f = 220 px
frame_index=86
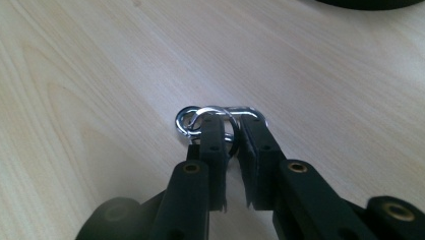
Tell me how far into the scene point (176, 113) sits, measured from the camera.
12.7 centimetres from the camera.
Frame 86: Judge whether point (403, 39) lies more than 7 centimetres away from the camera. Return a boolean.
True
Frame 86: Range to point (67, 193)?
I'd estimate 11.2 centimetres.
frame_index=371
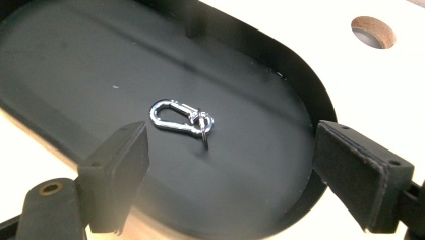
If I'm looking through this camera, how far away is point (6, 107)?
That's 16.4 centimetres.
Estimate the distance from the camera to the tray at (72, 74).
18.1 centimetres or so.
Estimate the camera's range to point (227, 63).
I'd estimate 19.8 centimetres.
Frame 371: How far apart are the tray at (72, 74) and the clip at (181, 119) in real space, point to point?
The distance is about 9.9 centimetres.
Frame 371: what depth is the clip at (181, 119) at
17.1 centimetres or so.
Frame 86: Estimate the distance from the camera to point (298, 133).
About 12.2 centimetres.
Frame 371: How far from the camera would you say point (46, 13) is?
Approximately 20.7 centimetres.
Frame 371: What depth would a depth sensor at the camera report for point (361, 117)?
It's 19.1 centimetres away.
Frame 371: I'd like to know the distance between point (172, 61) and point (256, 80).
roughly 7.6 centimetres
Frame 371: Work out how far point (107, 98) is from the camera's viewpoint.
17.4 centimetres, roughly.
